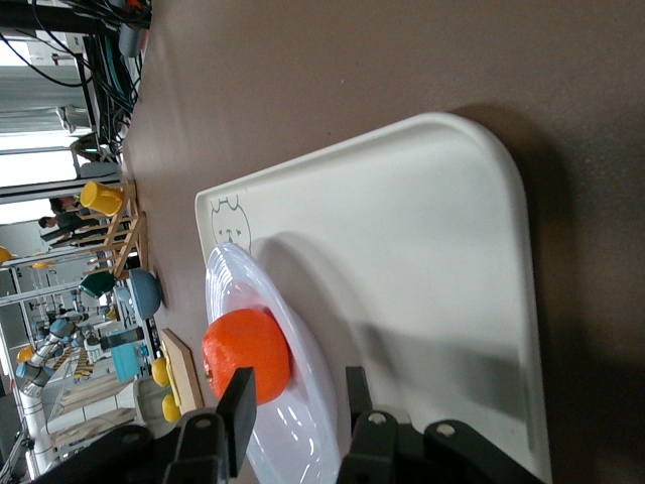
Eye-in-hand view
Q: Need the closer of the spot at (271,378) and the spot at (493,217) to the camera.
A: spot at (493,217)
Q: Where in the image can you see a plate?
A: (232,287)
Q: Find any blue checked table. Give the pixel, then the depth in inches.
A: Not in frame.
